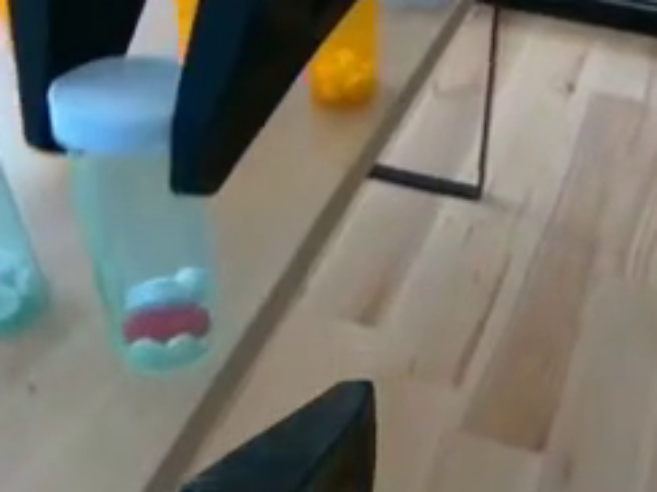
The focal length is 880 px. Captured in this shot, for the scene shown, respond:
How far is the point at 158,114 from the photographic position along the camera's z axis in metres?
0.154

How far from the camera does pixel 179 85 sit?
0.148 metres

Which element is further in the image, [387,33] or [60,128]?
[387,33]

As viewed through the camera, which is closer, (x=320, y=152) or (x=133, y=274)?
(x=133, y=274)

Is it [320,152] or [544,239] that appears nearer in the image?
[320,152]

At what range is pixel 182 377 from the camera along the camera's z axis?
212mm

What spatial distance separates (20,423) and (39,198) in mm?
80

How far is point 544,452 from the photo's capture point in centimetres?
35.6

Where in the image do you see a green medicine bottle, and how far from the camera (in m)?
[139, 241], 0.175 m

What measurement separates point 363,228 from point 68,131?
1.061 ft

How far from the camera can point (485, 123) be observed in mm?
516

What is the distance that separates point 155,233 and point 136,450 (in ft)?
0.172

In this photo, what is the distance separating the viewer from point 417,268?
1.459 ft

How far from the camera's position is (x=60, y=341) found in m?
0.223

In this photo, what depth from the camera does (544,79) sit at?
573mm

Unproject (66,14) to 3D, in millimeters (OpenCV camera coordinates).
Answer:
(-44, -40, 164)

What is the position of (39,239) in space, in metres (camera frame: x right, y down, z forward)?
(-0.075, -0.001, 0.250)

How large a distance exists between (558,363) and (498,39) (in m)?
0.286
